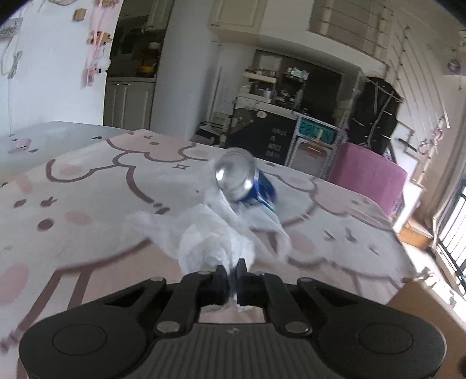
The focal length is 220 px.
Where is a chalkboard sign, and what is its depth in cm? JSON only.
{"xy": [264, 133], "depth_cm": 196.0}
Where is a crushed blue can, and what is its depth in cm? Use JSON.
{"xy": [241, 182], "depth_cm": 23.5}
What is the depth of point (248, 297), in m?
0.101
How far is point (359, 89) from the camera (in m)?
1.434
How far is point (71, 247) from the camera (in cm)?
18.7
